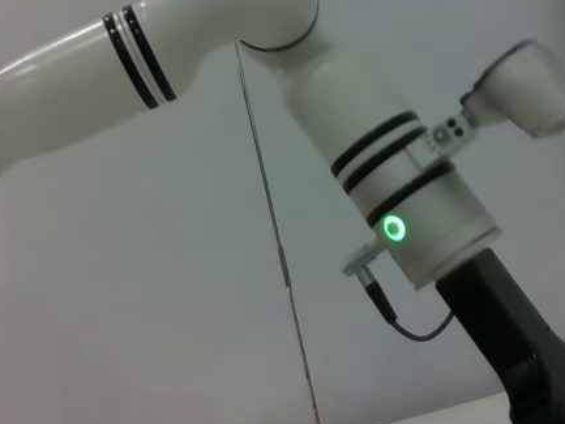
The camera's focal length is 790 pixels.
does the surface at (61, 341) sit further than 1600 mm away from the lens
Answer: no
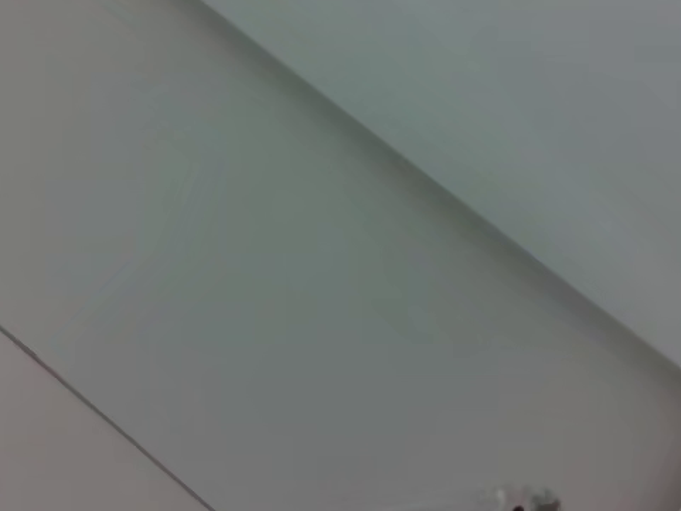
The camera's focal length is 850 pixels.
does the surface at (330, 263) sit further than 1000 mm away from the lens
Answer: no
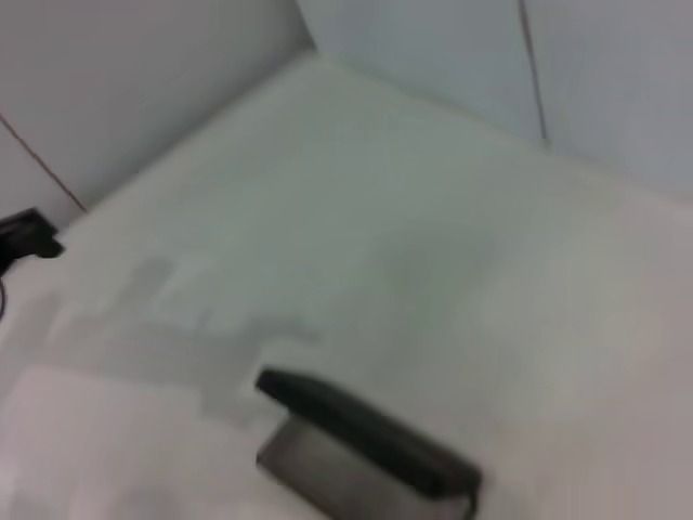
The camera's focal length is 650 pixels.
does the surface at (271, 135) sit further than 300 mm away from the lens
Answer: yes
